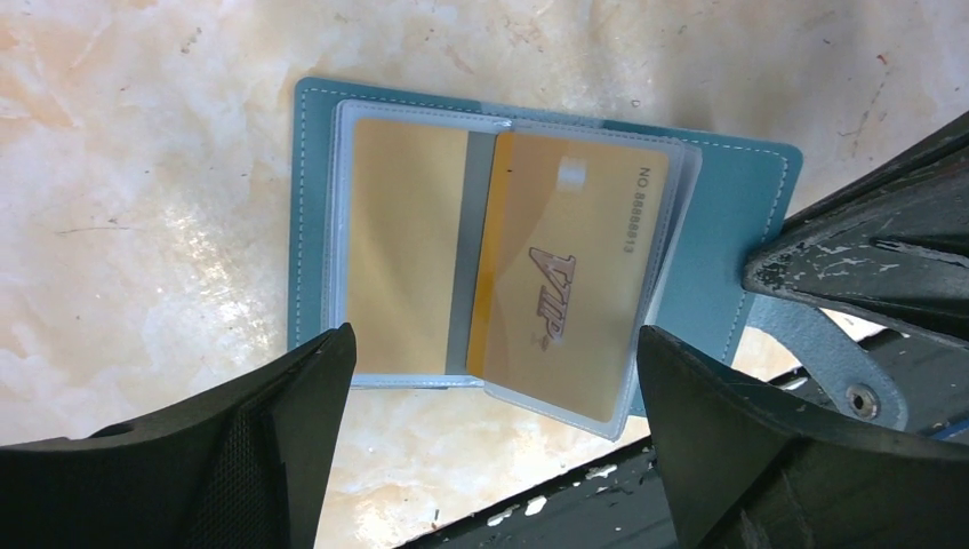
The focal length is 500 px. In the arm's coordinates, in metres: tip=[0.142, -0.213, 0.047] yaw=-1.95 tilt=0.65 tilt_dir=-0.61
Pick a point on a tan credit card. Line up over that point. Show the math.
Tan credit card: at (576, 189)
Where the gripper would land: (482, 317)
Error right in the image ≈ 0.024 m
Error up in the image ≈ 0.044 m
Image right, in the arm's axes = (cos(yaw), sin(yaw)) = (cos(-1.95), sin(-1.95)) = (-0.370, -0.929)
Image up, in the arm's axes = (-sin(yaw), cos(yaw)) = (0.929, -0.370)
Move = error right × image right + error up × image up = 0.024 × (-0.370, -0.929) + 0.044 × (0.929, -0.370) = (0.032, -0.039) m
Goal = tip + move = (0.142, -0.213) + (0.032, -0.039) = (0.174, -0.252) m
Distance to move = √(0.032² + (-0.039)²) = 0.050 m
Already lined up (within 0.02 m)? 0.050 ≥ 0.02, so no
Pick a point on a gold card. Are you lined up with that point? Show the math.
Gold card: at (408, 154)
Where the gripper would land: (482, 317)
Error right in the image ≈ -0.023 m
Error up in the image ≈ 0.054 m
Image right, in the arm's axes = (cos(yaw), sin(yaw)) = (cos(-1.95), sin(-1.95)) = (-0.370, -0.929)
Image up, in the arm's axes = (-sin(yaw), cos(yaw)) = (0.929, -0.370)
Move = error right × image right + error up × image up = -0.023 × (-0.370, -0.929) + 0.054 × (0.929, -0.370) = (0.059, 0.001) m
Goal = tip + move = (0.142, -0.213) + (0.059, 0.001) = (0.201, -0.212) m
Distance to move = √(0.059² + 0.001²) = 0.059 m
Lined up (within 0.02 m)? 0.059 ≥ 0.02, so no
